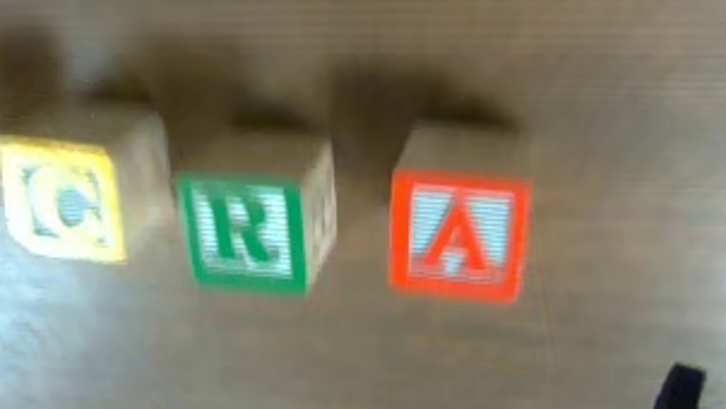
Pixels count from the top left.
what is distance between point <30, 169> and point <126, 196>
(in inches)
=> Estimated: 0.9 in.
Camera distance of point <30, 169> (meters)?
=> About 0.188 m from the camera.
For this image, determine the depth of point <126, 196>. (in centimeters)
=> It's 18.9 cm away.
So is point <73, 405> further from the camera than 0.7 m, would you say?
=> no
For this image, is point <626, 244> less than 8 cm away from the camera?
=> no
